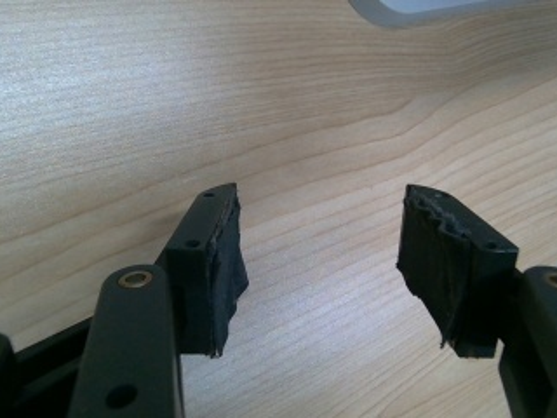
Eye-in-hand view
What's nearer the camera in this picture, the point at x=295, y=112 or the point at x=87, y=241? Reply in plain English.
Checking the point at x=295, y=112 against the point at x=87, y=241, the one with less depth is the point at x=87, y=241.

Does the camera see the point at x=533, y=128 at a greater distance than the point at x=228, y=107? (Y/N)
Y

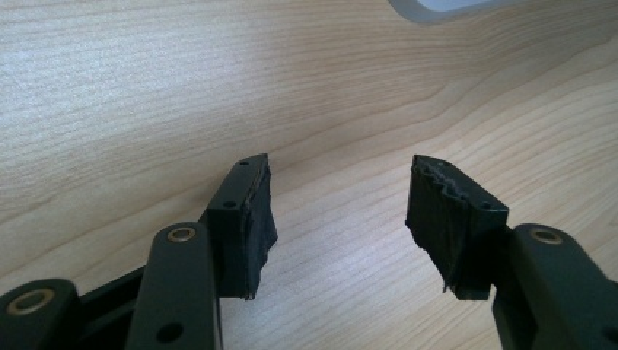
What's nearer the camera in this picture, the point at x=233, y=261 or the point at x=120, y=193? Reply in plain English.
Checking the point at x=233, y=261 against the point at x=120, y=193, the one with less depth is the point at x=233, y=261.

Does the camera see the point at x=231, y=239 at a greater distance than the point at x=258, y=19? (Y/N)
N

